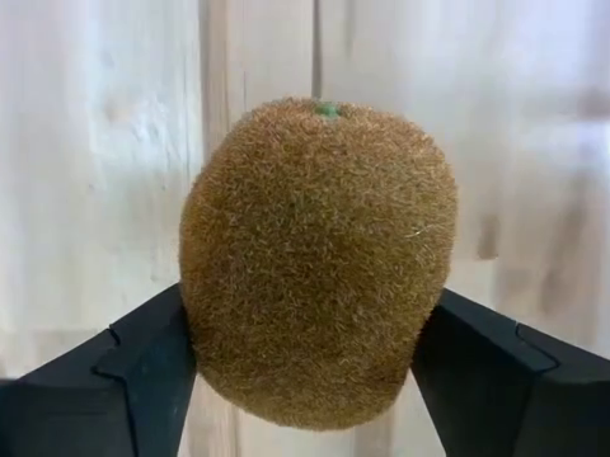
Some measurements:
closer one (the spot at pixel (97, 79), the brown kiwi @ (317, 255)):
The brown kiwi @ (317, 255).
distance the brown kiwi @ (317, 255) to the spot at pixel (93, 24):
0.128 m.
the spot at pixel (93, 24) vs the spot at pixel (342, 291) farther:
The spot at pixel (93, 24).
nearest pick (the spot at pixel (352, 244), the spot at pixel (337, 41)):
The spot at pixel (352, 244).
range to the spot at pixel (146, 395):
0.065 m.
the spot at pixel (215, 133) z distance from camera:
0.158 m.
measured distance the spot at pixel (342, 291) to the spot at pixel (215, 133):
0.101 m.
